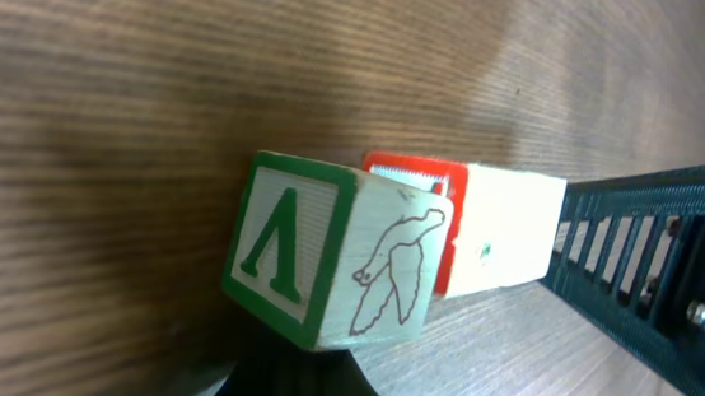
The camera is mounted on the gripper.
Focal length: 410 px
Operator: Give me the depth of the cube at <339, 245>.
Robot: 6.5 cm
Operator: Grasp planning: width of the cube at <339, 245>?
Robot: 3.9 cm
